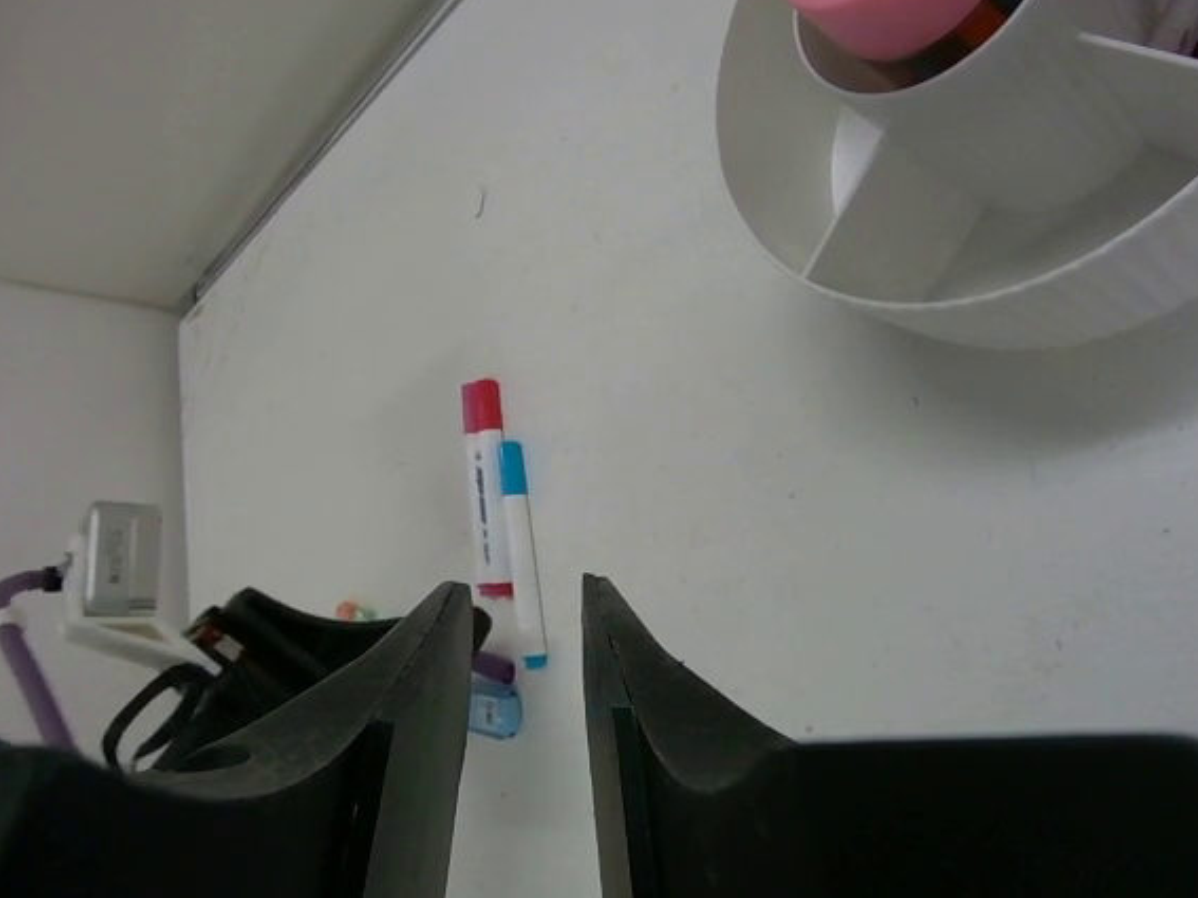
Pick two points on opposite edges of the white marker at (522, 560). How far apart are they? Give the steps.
True size ≈ 12.3 cm
Opposite edges: (508, 442), (536, 668)
Apparent size = √((536 - 508)² + (668 - 442)²) = 228 px
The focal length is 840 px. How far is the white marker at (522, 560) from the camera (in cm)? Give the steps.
Distance = focal length × true size / apparent size = 840 × 12.3 / 228 = 45.3 cm
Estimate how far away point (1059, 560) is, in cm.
26.4
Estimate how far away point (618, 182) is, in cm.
41.7
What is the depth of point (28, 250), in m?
0.78
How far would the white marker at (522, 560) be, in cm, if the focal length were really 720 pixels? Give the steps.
Distance = focal length × true size / apparent size = 720 × 12.3 / 228 = 38.8 cm
